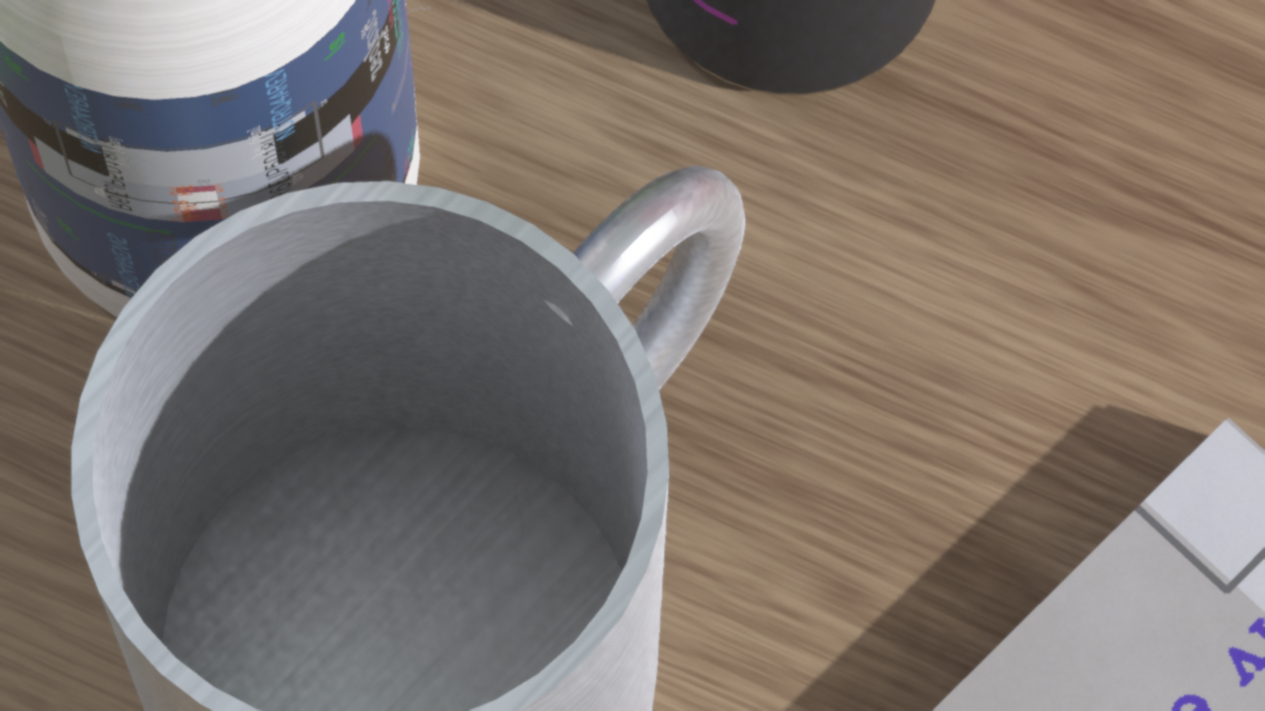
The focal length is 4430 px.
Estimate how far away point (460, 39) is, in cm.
76.3
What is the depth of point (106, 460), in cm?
63.7
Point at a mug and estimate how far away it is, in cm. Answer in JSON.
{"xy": [396, 452], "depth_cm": 73.5}
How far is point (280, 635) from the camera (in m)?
0.72
